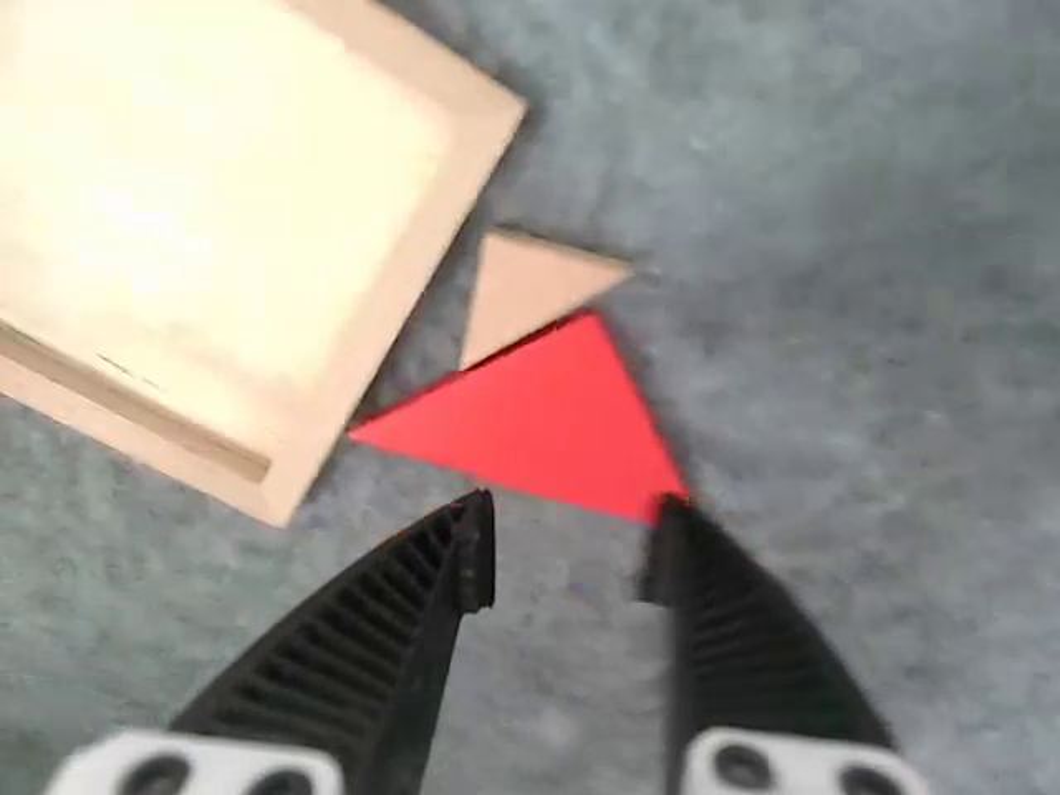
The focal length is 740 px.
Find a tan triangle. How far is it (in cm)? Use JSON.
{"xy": [525, 282], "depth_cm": 17.4}
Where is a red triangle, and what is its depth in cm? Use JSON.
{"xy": [534, 423], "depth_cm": 18.6}
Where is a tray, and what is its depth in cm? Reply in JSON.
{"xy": [406, 298], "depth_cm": 17.4}
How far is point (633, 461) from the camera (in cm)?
19.0
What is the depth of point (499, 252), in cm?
17.2
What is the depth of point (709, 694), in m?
0.086
